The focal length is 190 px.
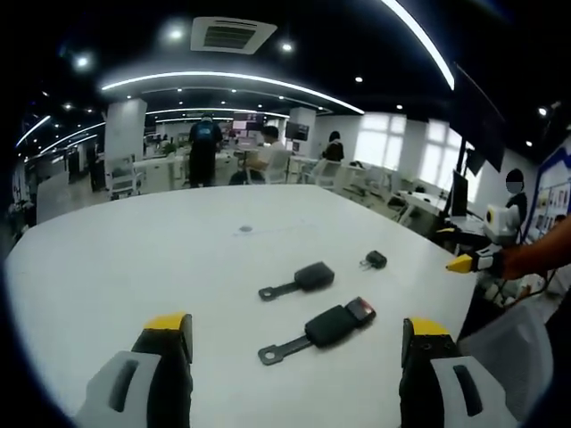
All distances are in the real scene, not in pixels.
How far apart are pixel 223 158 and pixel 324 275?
9.573 feet

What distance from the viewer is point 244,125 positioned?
11.302ft

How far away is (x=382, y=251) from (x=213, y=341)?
1.691ft

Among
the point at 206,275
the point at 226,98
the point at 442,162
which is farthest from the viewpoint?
the point at 226,98

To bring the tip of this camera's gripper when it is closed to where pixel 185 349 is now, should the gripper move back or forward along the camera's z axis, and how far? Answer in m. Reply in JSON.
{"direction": "back", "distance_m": 0.049}

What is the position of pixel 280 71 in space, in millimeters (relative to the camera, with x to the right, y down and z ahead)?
(-310, -3537, 3124)

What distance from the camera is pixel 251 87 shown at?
3740mm

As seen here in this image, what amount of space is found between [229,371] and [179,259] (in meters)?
0.287

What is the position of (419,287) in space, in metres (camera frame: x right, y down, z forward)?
(0.323, 0.150, 0.392)

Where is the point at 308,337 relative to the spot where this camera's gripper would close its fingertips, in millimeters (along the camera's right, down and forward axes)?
(17, 104, 135)

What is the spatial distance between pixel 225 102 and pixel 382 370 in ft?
20.685

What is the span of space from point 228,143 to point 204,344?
390.2 centimetres

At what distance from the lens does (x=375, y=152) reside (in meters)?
4.534

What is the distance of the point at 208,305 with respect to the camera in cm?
28.4

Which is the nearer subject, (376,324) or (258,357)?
(258,357)

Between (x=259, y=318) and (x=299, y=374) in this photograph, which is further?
(x=259, y=318)

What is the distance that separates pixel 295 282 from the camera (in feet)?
1.219

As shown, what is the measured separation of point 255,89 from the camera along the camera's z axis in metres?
3.869

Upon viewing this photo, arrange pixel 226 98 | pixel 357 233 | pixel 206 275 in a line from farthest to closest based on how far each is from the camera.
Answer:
pixel 226 98
pixel 357 233
pixel 206 275

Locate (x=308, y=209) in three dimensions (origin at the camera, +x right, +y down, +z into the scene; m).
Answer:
(0.059, -0.083, 0.803)

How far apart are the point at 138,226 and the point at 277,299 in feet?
1.721

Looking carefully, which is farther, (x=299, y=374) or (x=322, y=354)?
(x=322, y=354)

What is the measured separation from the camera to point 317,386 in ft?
0.600

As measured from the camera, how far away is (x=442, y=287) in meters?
0.390

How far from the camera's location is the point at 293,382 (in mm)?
186

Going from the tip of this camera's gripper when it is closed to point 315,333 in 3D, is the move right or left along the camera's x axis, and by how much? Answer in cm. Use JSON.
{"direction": "right", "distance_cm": 2.7}

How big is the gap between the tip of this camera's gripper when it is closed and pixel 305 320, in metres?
0.201
